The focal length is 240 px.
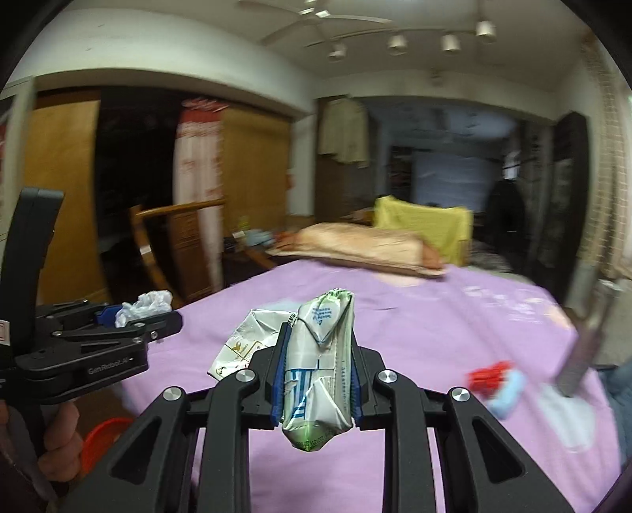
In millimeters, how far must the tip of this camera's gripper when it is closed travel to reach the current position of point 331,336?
25

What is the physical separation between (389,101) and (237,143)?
5.595 feet

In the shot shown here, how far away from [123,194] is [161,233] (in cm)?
87.9

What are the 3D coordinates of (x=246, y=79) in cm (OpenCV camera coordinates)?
(-59.2, -156.7, 148.9)

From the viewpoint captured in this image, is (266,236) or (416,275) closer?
(416,275)

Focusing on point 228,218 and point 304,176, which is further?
point 304,176

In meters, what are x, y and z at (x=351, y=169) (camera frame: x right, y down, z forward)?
(0.363, -1.111, 2.503)

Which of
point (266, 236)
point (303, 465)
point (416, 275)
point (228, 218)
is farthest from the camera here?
point (266, 236)

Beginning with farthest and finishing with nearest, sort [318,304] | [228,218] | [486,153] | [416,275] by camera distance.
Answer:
[486,153] → [228,218] → [416,275] → [318,304]

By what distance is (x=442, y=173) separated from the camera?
14.086 feet

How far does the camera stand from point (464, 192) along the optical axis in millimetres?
4139

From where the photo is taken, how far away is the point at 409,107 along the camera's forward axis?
9.448 ft

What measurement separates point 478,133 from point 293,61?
3.469m

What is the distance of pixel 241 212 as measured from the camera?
2.217 meters

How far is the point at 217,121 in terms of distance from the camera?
1.655m

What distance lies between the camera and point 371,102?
89.07 inches

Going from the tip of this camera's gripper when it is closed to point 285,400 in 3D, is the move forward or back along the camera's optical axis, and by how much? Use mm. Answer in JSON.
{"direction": "back", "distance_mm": 44}

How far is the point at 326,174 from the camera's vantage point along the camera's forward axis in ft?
8.232

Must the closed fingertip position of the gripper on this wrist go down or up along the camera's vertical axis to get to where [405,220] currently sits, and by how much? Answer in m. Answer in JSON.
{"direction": "up", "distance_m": 0.332}

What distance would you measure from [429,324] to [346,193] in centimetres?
225.7

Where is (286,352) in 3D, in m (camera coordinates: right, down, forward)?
(-0.014, 0.036, 0.101)

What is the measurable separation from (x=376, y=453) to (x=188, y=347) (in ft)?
1.115

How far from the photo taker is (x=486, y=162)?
369.0 cm

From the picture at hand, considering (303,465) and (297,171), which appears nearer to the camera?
(303,465)

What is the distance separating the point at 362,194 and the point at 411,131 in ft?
8.044

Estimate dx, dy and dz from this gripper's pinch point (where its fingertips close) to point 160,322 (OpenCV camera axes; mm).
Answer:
(-117, 2, 20)

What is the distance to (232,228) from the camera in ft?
7.143
